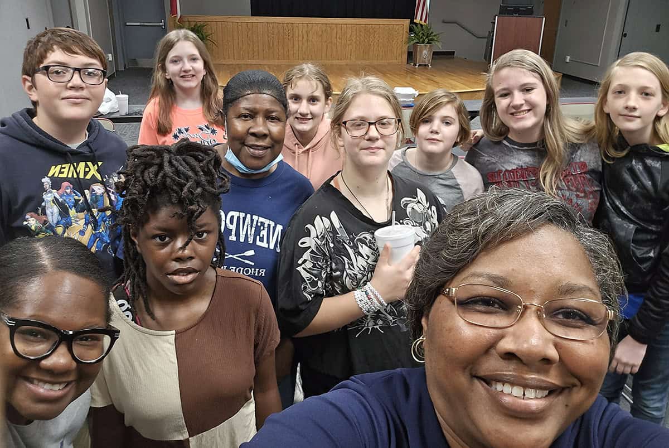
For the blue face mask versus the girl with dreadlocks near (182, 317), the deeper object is the blue face mask.
